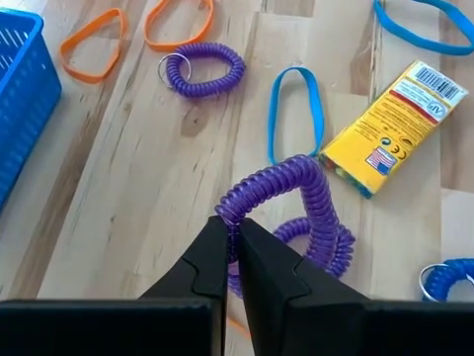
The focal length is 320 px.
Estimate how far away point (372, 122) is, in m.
0.19
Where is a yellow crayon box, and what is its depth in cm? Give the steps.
Position in the image: (393, 126)
Edge pixels: (371, 104), (417, 147)
Span in the image = sqrt((417 - 371)^2 + (147 - 104)^2) = 63 px
Actual span: about 3.6 cm
Depth = focal length * actual span / span in the image = 320 * 3.6 / 63 = 18.3 cm
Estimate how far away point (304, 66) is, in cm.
22.5
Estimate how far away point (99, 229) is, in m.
0.20
